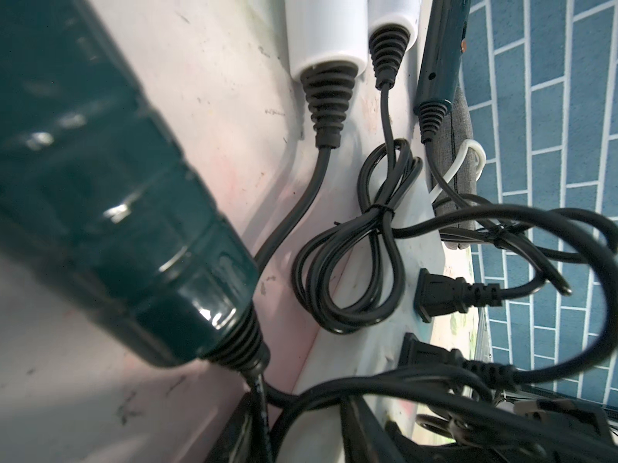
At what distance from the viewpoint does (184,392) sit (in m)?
0.073

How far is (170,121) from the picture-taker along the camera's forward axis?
7.2cm

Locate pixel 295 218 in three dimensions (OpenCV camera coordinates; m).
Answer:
(-0.005, -0.004, 0.099)

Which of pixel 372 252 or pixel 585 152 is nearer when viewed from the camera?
pixel 372 252

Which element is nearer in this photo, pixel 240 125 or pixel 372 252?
pixel 240 125

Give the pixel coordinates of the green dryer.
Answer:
[70, 193]

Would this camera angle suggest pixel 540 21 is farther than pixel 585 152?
No

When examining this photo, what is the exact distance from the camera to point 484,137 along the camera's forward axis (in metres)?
0.469

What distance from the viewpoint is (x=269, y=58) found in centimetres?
10.2

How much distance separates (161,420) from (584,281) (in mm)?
740

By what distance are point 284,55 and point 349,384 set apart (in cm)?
11.9

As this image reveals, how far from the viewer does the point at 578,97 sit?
38.7cm

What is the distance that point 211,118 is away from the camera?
0.269 feet

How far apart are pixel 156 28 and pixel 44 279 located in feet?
0.213

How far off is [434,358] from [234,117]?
149 mm

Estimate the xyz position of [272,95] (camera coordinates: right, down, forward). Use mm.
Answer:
(-15, -49, 103)

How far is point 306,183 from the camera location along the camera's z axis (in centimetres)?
11.6

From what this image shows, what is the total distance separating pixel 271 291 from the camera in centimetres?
9.7
